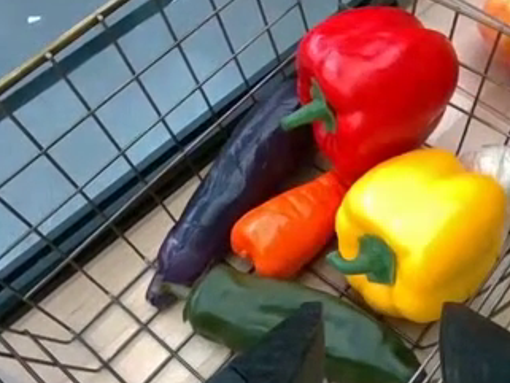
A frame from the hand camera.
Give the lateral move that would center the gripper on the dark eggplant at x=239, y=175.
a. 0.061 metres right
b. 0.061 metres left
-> b
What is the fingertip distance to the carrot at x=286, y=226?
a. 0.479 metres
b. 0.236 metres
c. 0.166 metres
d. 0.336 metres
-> c
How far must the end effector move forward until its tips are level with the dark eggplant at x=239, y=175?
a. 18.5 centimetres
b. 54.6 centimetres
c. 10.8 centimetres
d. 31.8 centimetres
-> a
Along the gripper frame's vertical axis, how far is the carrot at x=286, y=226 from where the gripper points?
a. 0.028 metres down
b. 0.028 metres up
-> a
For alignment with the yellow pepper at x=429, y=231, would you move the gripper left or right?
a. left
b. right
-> b
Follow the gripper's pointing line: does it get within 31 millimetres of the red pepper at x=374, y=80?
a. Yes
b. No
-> b
